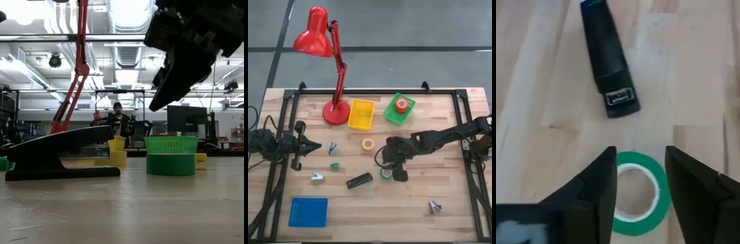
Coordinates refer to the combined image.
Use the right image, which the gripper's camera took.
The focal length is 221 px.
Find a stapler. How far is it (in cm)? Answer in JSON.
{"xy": [607, 62], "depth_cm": 16.9}
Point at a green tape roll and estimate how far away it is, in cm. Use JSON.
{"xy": [636, 193], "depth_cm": 18.8}
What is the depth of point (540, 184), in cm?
20.1
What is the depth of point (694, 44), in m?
0.23
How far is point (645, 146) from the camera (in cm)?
20.0
